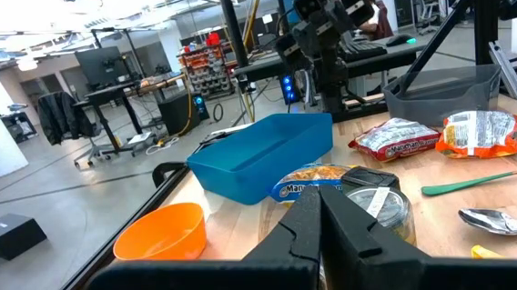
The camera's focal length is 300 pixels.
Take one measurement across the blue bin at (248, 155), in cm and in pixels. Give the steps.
Actual size ≈ 27.6 cm
Opposite edges: (204, 189), (332, 124)
Size in pixels = √((332 − 204)² + (189 − 124)²) = 144 px
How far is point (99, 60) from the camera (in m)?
3.795
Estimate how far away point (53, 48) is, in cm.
460.7
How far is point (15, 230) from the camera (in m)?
2.442
